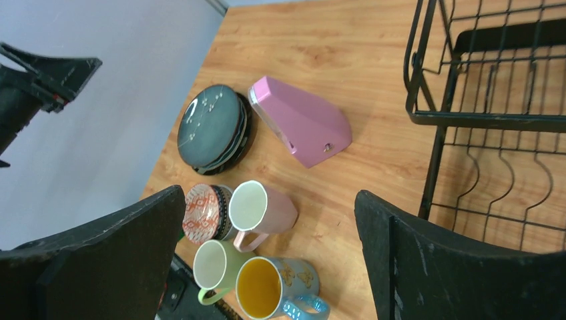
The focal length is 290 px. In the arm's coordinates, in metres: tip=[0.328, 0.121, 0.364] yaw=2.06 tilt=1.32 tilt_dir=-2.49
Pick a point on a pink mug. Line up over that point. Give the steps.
Pink mug: pixel (271, 220)
Going straight down, the gripper lands at: (406, 247)
Gap right in the image ≈ -0.184 m
Gap up in the image ≈ 0.047 m
Image right, in the arm's axes = (cos(yaw), sin(yaw)) = (cos(2.06), sin(2.06)) = (-0.470, 0.883)
Image up, in the arm's axes = (-sin(yaw), cos(yaw)) = (-0.883, -0.470)
Move = gap right * image right + gap up * image up = -0.184 * (-0.470, 0.883) + 0.047 * (-0.883, -0.470) = (0.045, -0.185) m
Target = tip + move = (0.328, 0.121) + (0.045, -0.185) = (0.373, -0.064) m
Distance to move = sqrt(0.045^2 + (-0.185)^2) = 0.190 m
Lined up already (within 0.02 m)? 0.190 >= 0.02, so no
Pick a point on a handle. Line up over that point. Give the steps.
Handle: pixel (311, 300)
Going straight down, the gripper lands at: (406, 247)
Gap right in the image ≈ -0.139 m
Gap up in the image ≈ -0.072 m
Image right, in the arm's axes = (cos(yaw), sin(yaw)) = (cos(2.06), sin(2.06)) = (-0.470, 0.883)
Image up, in the arm's axes = (-sin(yaw), cos(yaw)) = (-0.883, -0.470)
Move = gap right * image right + gap up * image up = -0.139 * (-0.470, 0.883) + (-0.072) * (-0.883, -0.470) = (0.129, -0.089) m
Target = tip + move = (0.328, 0.121) + (0.129, -0.089) = (0.457, 0.032) m
Distance to move = sqrt(0.129^2 + (-0.089)^2) = 0.157 m
Lined up already (within 0.02 m)? 0.157 >= 0.02, so no
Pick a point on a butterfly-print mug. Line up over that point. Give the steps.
Butterfly-print mug: pixel (267, 283)
Going straight down, the gripper lands at: (406, 247)
Gap right in the image ≈ -0.208 m
Gap up in the image ≈ -0.049 m
Image right, in the arm's axes = (cos(yaw), sin(yaw)) = (cos(2.06), sin(2.06)) = (-0.470, 0.883)
Image up, in the arm's axes = (-sin(yaw), cos(yaw)) = (-0.883, -0.470)
Move = gap right * image right + gap up * image up = -0.208 * (-0.470, 0.883) + (-0.049) * (-0.883, -0.470) = (0.141, -0.161) m
Target = tip + move = (0.328, 0.121) + (0.141, -0.161) = (0.469, -0.040) m
Distance to move = sqrt(0.141^2 + (-0.161)^2) = 0.214 m
Lined up already (within 0.02 m)? 0.214 >= 0.02, so no
